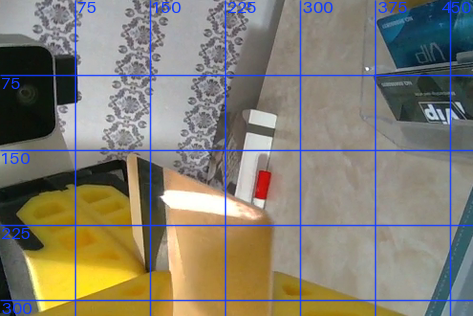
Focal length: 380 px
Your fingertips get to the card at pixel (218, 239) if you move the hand 0.1cm right, 1.7cm up and 0.1cm back.
